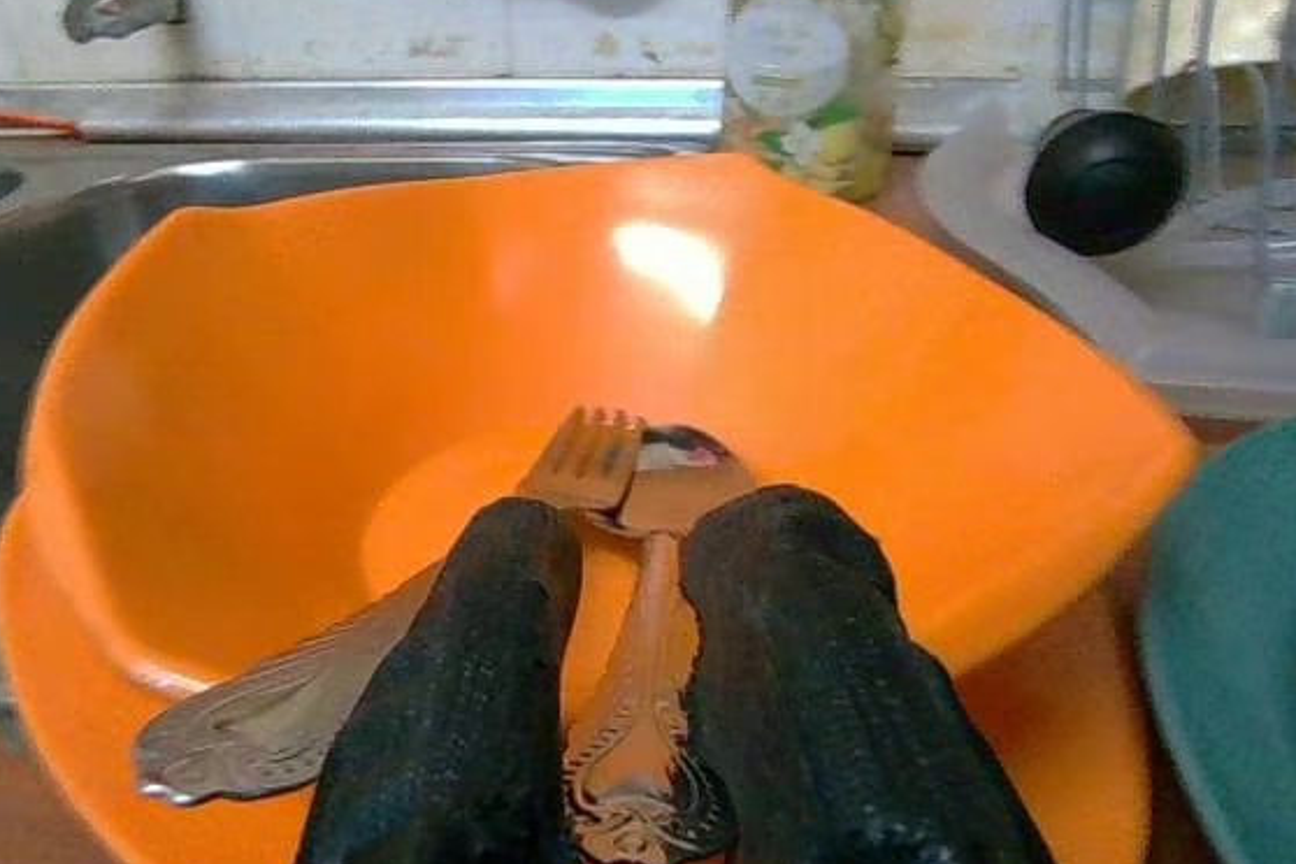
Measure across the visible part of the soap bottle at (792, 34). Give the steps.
Physical span ~ 7.5 cm
Endpoints: (731, 26), (896, 50)
Apparent span = sqrt((896 - 731)**2 + (50 - 26)**2) = 167 px
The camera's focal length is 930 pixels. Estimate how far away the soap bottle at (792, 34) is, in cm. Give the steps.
Distance from the camera = focal length * physical span / apparent span = 930 * 7.5 / 167 = 41.8 cm
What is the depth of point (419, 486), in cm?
22.9
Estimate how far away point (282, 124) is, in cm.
59.8
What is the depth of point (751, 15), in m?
0.419
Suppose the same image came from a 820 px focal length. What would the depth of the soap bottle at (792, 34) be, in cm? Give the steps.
Distance from the camera = focal length * physical span / apparent span = 820 * 7.5 / 167 = 36.8 cm
